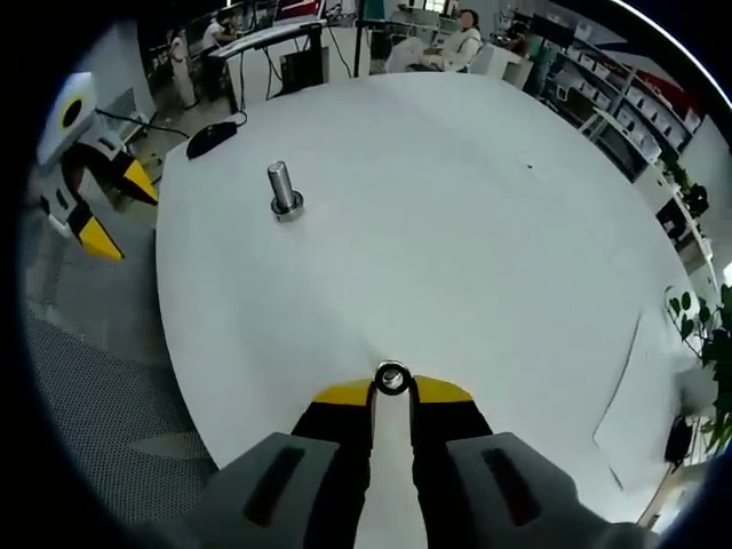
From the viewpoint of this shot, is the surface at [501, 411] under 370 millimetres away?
Yes.
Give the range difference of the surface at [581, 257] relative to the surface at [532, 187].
-57 millimetres.
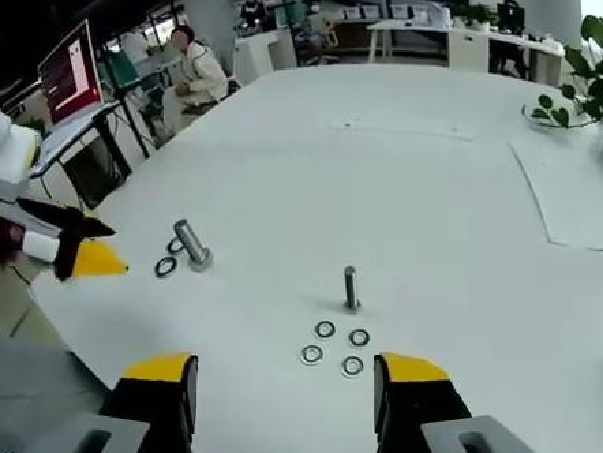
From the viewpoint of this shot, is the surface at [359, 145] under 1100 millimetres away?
Yes.
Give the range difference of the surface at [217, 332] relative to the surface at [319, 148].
-241 millimetres.
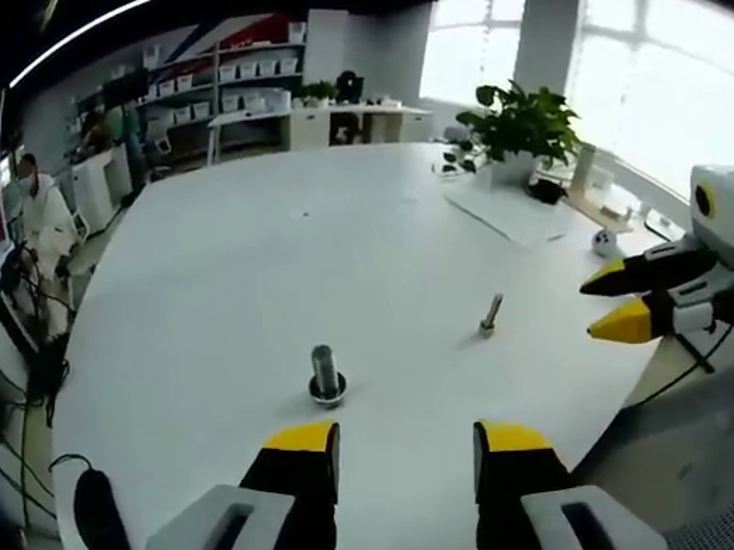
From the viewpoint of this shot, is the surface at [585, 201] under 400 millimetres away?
No.
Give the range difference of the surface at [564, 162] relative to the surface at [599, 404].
554 millimetres.
